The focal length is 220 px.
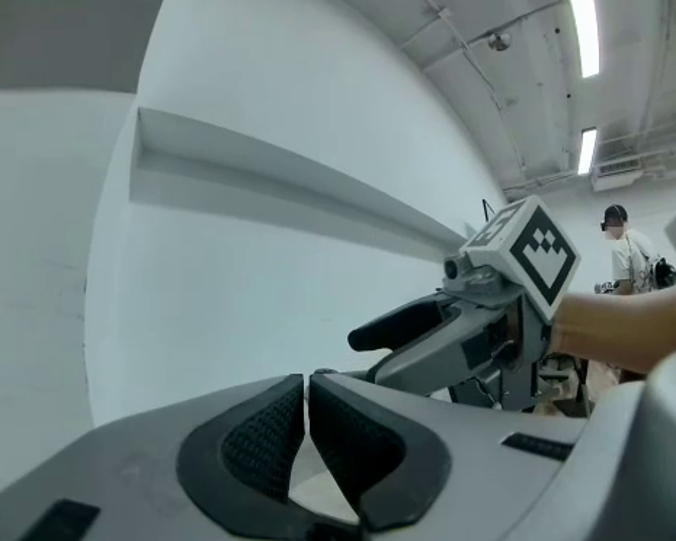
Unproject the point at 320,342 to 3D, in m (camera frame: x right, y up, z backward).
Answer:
(-0.052, -0.231, -0.682)

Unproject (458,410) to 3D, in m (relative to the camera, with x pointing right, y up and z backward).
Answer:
(0.047, -0.052, -0.071)

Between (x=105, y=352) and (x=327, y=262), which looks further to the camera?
(x=327, y=262)

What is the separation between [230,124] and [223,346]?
1.718 ft

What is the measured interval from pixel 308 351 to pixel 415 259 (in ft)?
2.461

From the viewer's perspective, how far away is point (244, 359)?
512 millimetres

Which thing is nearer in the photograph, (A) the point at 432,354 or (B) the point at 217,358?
(A) the point at 432,354

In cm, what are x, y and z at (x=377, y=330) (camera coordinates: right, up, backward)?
(3.9, -5.9, -21.2)

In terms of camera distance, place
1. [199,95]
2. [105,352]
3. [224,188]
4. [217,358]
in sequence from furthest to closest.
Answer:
[224,188] → [217,358] → [199,95] → [105,352]

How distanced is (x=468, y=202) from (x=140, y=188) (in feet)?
6.100

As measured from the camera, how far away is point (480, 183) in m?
2.001

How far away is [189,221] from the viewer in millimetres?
447

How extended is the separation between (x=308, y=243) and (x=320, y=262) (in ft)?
0.241

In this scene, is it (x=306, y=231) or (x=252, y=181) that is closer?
(x=252, y=181)

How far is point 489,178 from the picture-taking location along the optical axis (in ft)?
8.340

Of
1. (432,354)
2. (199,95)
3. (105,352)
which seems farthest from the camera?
(199,95)

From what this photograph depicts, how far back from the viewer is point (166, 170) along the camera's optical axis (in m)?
0.410

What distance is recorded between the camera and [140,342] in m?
0.349

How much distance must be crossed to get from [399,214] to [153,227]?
88.9 cm

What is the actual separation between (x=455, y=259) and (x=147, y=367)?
588mm

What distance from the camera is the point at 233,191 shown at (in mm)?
528

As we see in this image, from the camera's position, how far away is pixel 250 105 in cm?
42.0

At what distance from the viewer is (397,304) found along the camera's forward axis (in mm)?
991
